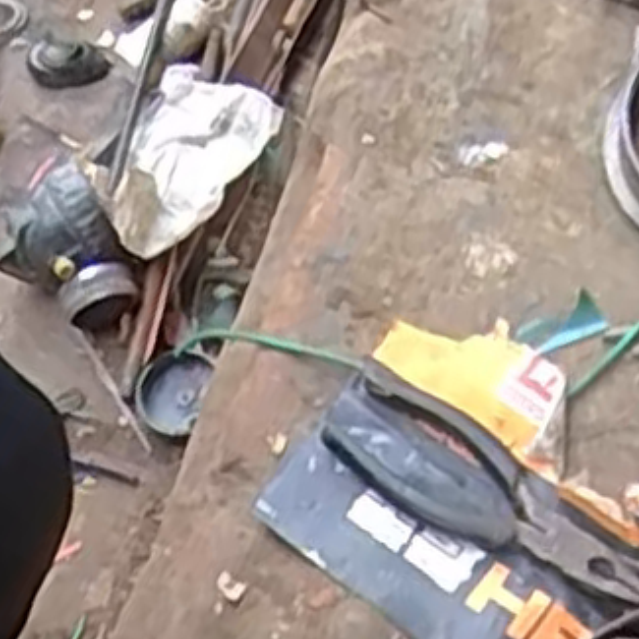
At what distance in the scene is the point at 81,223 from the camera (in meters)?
0.79

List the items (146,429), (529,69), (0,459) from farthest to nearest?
(146,429), (529,69), (0,459)

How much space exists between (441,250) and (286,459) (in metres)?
0.14

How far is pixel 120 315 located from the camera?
0.82m

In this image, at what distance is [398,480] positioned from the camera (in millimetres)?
596

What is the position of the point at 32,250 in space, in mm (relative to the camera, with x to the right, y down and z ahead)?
(-181, -43, 795)

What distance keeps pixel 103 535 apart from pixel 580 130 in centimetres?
36.8

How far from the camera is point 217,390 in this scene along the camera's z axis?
2.205 feet

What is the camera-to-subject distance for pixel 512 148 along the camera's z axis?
675 millimetres

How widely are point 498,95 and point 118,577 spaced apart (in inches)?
14.16

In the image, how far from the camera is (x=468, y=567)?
589mm

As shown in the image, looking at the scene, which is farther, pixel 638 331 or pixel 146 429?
pixel 146 429

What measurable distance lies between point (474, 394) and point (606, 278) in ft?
0.31

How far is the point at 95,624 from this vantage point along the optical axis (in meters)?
0.75

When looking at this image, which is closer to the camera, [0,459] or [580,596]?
[0,459]

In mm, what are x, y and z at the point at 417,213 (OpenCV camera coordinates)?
(53, -57, 679)

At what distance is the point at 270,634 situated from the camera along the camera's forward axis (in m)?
0.58

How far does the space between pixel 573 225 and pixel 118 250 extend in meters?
0.29

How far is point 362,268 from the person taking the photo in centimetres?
67.3

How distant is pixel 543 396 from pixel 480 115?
0.556 feet

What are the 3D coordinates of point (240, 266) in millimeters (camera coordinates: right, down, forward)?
(-52, -35, 835)

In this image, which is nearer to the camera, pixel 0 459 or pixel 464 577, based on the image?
pixel 0 459

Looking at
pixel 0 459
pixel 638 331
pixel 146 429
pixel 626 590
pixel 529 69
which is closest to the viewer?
pixel 0 459
